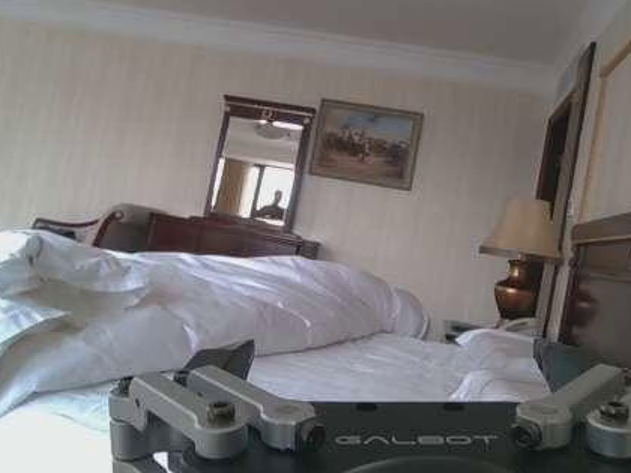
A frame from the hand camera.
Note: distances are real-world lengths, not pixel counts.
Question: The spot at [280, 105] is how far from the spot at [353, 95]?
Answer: roughly 0.58 meters

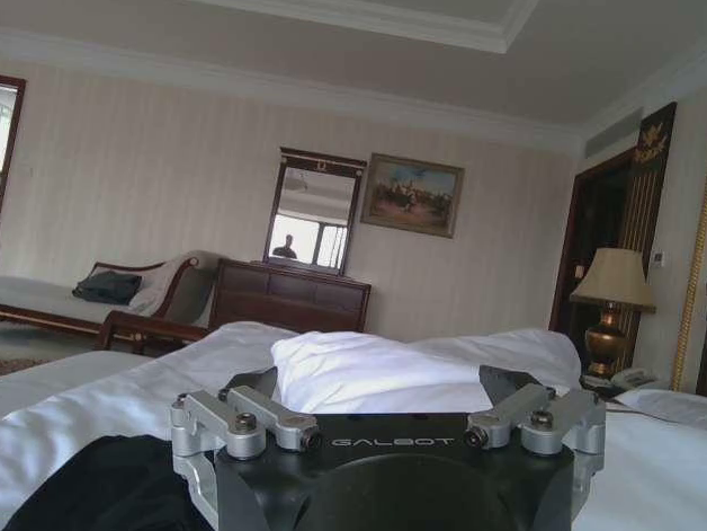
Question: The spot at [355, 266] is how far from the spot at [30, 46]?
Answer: roughly 3.42 meters

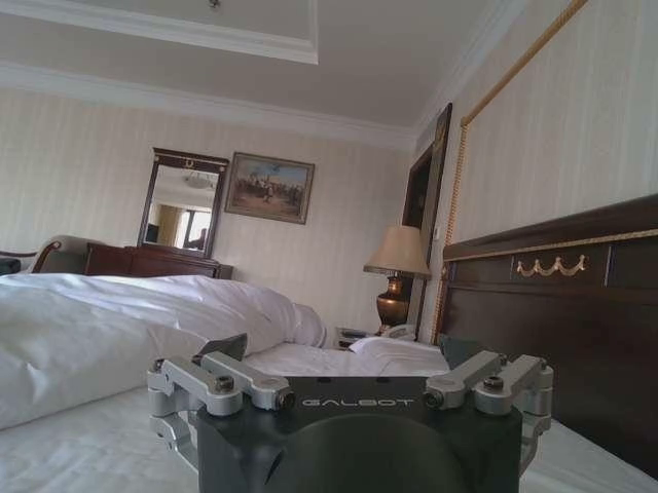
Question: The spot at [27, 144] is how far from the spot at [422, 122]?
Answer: roughly 3.85 meters

